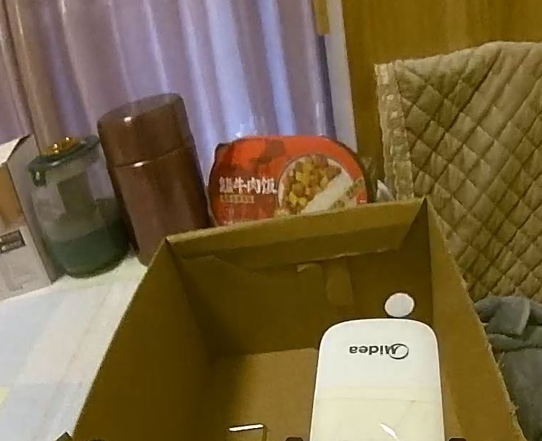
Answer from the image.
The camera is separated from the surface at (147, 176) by 624 mm.
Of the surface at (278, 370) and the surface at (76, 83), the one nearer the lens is the surface at (278, 370).
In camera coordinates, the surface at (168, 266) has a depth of 424 mm.
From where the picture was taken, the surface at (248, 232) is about 420 mm away.
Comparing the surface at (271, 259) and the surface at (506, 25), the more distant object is the surface at (506, 25).
